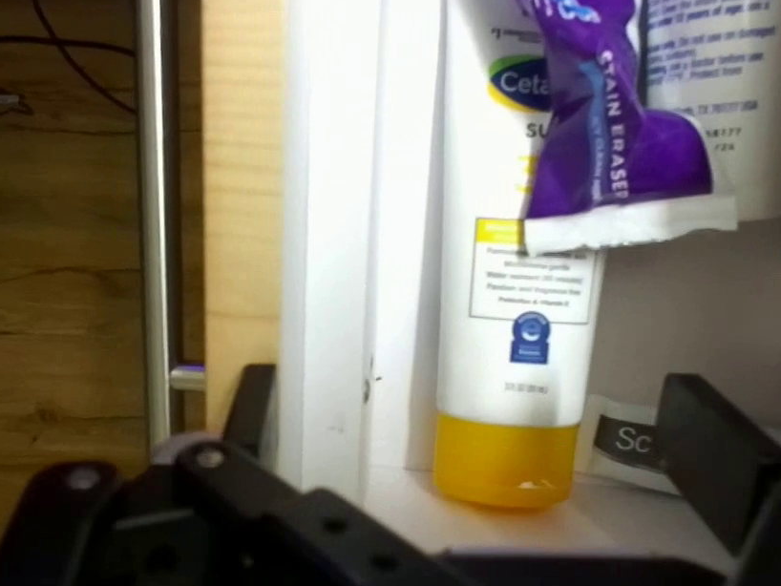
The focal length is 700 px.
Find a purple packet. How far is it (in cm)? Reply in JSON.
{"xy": [600, 149], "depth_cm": 17.3}
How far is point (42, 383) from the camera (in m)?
1.078
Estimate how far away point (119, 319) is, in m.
1.038
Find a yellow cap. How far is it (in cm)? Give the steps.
Position in the image: (504, 462)
Endpoints: (434, 459), (573, 468)
Size in pixels = sqrt((573 - 434)^2 + (468 - 459)^2) = 139 px
True size ≈ 4.2 cm
Depth = focal length * true size / size in pixels = 700 * 4.2 / 139 = 21.2 cm
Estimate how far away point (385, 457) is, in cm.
23.6
